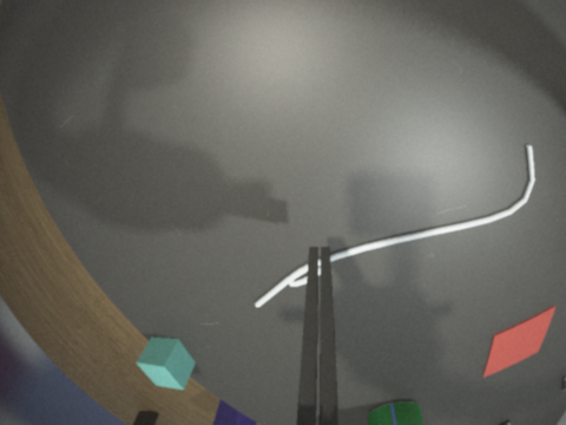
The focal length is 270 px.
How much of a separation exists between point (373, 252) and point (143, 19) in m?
0.216

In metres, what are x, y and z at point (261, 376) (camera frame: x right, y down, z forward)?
(-0.026, 0.163, 0.232)

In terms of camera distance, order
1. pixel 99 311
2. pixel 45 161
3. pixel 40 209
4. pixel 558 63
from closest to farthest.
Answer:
1. pixel 558 63
2. pixel 45 161
3. pixel 40 209
4. pixel 99 311

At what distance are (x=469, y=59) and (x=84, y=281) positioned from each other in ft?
6.479

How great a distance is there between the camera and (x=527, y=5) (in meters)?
0.080

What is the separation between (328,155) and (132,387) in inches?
113.23

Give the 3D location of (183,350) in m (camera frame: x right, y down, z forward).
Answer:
(-0.102, 0.134, 0.227)

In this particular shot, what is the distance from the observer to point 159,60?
13.5cm

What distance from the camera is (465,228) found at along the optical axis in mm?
147

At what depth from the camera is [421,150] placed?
13.4 centimetres

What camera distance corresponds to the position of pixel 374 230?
157mm

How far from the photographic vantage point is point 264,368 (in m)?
0.226

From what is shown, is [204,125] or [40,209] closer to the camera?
[204,125]

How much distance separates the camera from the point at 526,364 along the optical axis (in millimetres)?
197

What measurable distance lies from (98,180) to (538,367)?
0.553 metres

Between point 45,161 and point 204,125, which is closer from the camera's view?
point 204,125

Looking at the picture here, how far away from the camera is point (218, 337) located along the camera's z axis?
21.5cm
